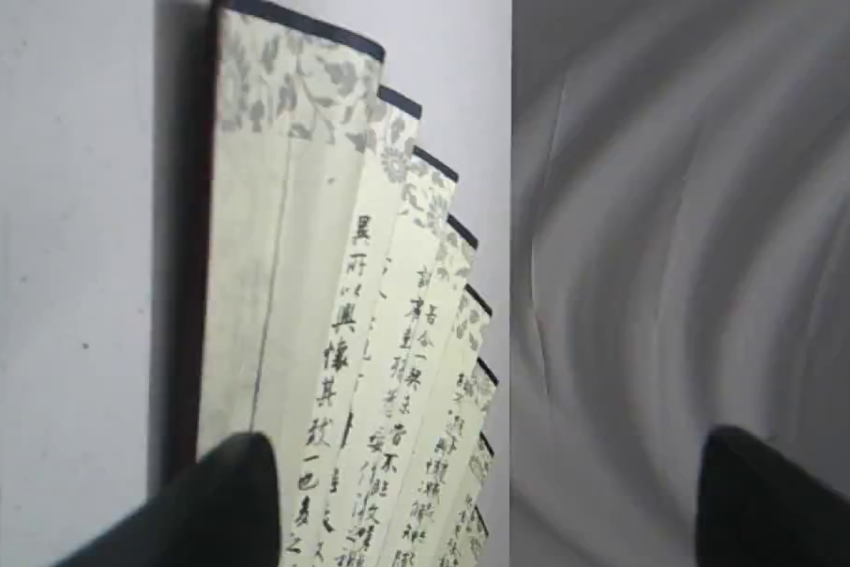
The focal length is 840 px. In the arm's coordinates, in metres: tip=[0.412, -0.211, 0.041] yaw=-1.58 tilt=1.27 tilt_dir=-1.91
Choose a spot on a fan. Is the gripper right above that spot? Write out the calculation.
Fan: at (347, 372)
Going straight down, the gripper lands at: (61, 382)
Error right in the image ≈ 0.090 m
Error up in the image ≈ -0.079 m
Image right, in the arm's axes = (cos(yaw), sin(yaw)) = (cos(-1.58), sin(-1.58)) = (-0.009, -1.000)
Image up, in the arm's axes = (-sin(yaw), cos(yaw)) = (1.000, -0.009)
Move = error right × image right + error up × image up = 0.090 × (-0.009, -1.000) + (-0.079) × (1.000, -0.009) = (-0.080, -0.089) m
Target = tip + move = (0.412, -0.211) + (-0.080, -0.089) = (0.332, -0.300) m
Distance to move = √((-0.080)² + (-0.089)²) = 0.120 m
Lined up (within 0.02 m)? 0.120 ≥ 0.02, so no
